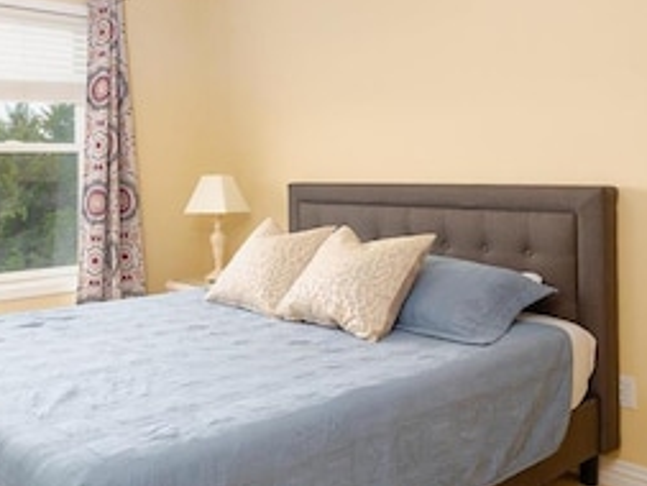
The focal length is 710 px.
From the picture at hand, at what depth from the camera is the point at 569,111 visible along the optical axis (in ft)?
9.62

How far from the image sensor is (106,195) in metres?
3.81

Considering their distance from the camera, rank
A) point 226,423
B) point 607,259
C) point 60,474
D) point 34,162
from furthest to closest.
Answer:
point 34,162 → point 607,259 → point 226,423 → point 60,474

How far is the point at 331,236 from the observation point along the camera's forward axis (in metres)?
3.07

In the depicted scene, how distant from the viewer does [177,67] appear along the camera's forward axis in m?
4.29

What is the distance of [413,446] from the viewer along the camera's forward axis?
2.04 m

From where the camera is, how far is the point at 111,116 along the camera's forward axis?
3794mm

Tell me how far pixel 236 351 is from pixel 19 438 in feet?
2.92

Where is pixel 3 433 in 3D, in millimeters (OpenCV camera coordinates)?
(-739, 437, 1587)

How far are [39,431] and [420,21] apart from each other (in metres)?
2.52

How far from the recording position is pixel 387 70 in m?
3.48

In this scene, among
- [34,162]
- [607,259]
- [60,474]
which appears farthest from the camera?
[34,162]

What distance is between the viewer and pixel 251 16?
4.12 meters

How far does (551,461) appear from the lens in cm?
264

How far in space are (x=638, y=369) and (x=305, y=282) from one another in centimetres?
125

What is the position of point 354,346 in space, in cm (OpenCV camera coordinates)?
(8, 34, 245)

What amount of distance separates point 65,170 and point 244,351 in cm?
212

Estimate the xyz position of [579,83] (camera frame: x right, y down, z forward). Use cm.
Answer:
(96, -63, 289)

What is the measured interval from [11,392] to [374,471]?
967 mm

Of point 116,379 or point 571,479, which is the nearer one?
point 116,379

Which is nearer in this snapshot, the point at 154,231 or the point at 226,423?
the point at 226,423

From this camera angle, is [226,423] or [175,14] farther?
[175,14]

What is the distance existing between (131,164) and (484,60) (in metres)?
1.97
